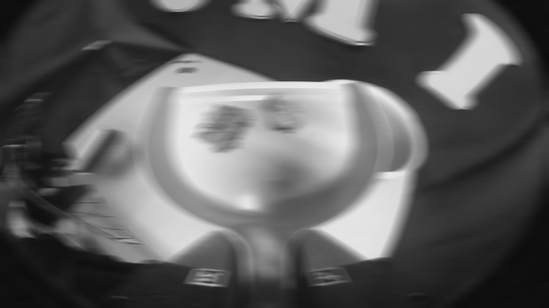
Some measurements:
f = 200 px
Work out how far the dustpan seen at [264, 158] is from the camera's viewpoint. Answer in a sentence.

Looking through the camera, the dustpan seen at [264, 158] is about 16.0 centimeters away.

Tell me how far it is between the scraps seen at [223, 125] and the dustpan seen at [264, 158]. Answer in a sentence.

The distance separating the scraps seen at [223, 125] and the dustpan seen at [264, 158] is roughly 4.9 centimeters.

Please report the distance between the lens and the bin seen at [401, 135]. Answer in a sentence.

The range from the camera to the bin seen at [401, 135] is 27.6 centimeters.

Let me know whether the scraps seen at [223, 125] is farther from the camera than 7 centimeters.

yes

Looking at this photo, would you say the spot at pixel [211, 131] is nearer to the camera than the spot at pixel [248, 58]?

yes

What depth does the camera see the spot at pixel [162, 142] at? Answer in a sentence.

The distance from the camera to the spot at pixel [162, 142] comes out to 14.8 centimeters.

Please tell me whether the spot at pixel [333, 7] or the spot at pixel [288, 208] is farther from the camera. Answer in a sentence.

Of the spot at pixel [333, 7] and the spot at pixel [288, 208], the one sitting further away is the spot at pixel [333, 7].

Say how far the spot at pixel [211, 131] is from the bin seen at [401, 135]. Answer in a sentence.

The spot at pixel [211, 131] and the bin seen at [401, 135] are 29.8 centimeters apart.

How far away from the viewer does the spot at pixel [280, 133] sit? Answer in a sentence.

The spot at pixel [280, 133] lies at roughly 16.6 centimeters from the camera.

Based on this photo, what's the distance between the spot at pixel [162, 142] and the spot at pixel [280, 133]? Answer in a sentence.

Between the spot at pixel [162, 142] and the spot at pixel [280, 133], the distance is 10.7 centimeters.

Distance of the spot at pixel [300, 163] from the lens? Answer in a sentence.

Along the camera's viewing axis, the spot at pixel [300, 163] is 15.9 centimeters out.

